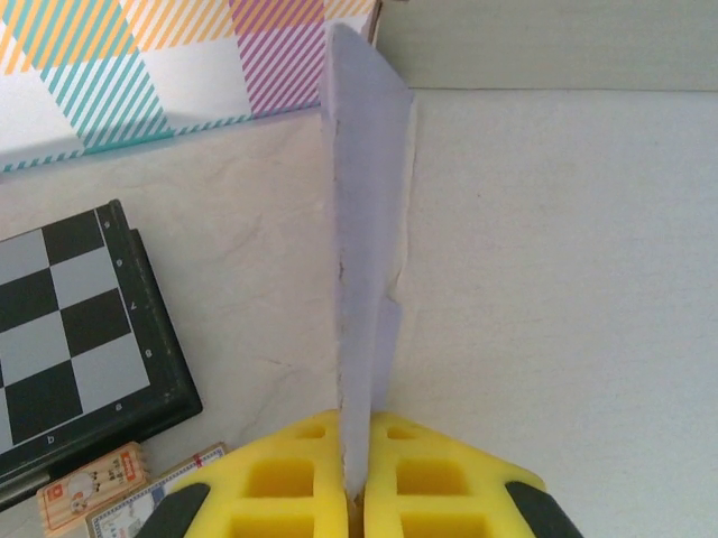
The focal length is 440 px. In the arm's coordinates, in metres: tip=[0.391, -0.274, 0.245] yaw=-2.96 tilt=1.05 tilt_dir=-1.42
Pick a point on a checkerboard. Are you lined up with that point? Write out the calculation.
Checkerboard: pixel (93, 369)
Where the gripper would land if it went straight down: (337, 523)
Offset right in the picture ≈ -0.158 m
Offset up in the picture ≈ 0.084 m
Picture right, in the arm's axes = (cos(yaw), sin(yaw)) = (cos(-2.96), sin(-2.96)) = (-0.984, -0.181)
Picture up, in the arm's axes = (-sin(yaw), cos(yaw)) = (0.181, -0.984)
Move = offset right * picture right + offset up * picture up = -0.158 * (-0.984, -0.181) + 0.084 * (0.181, -0.984) = (0.171, -0.054) m
Goal = tip + move = (0.391, -0.274) + (0.171, -0.054) = (0.562, -0.328) m
Distance to move = sqrt(0.171^2 + (-0.054)^2) = 0.179 m
Lined up (within 0.02 m)? 0.179 >= 0.02, so no
